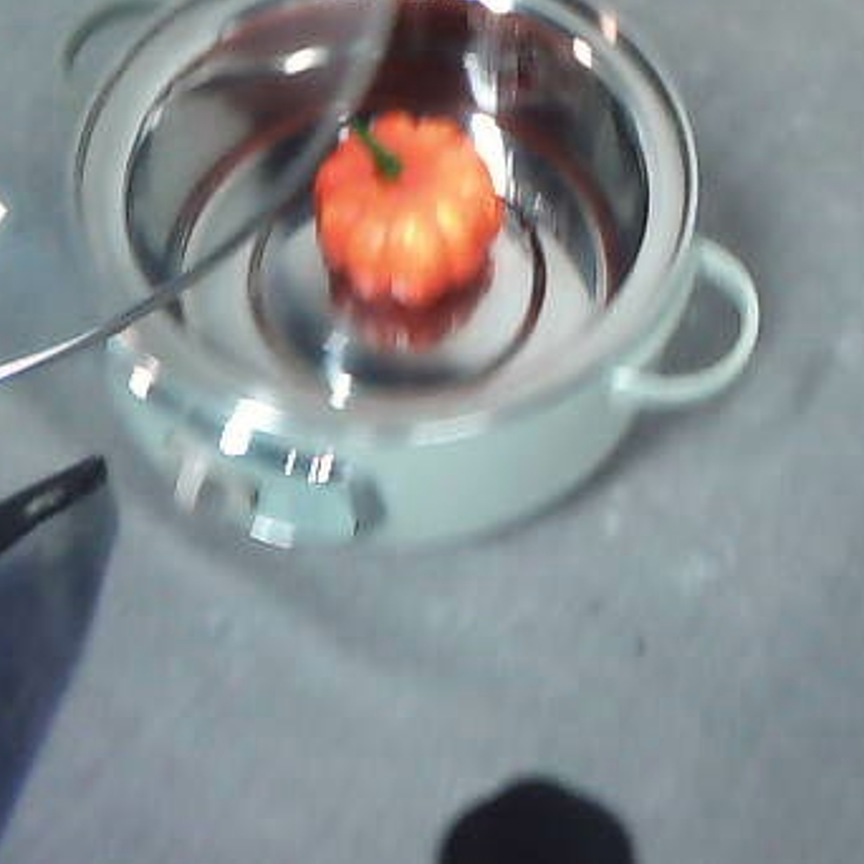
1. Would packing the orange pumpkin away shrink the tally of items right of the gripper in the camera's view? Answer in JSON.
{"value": "no"}
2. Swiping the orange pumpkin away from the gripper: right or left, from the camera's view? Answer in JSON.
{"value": "left"}
